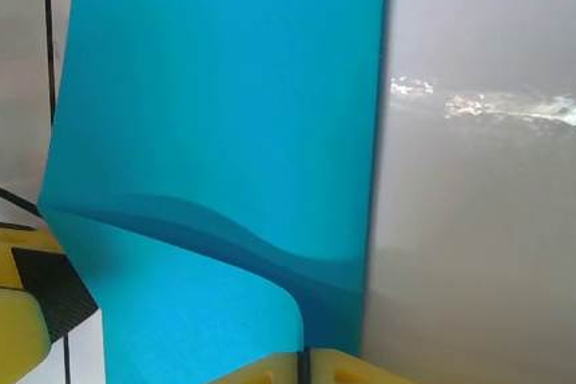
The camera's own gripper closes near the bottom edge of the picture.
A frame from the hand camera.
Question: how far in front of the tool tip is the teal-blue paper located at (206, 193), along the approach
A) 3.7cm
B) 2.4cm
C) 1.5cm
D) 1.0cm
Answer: A

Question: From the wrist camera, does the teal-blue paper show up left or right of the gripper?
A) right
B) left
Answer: B

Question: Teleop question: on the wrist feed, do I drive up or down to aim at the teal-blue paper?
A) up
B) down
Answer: A

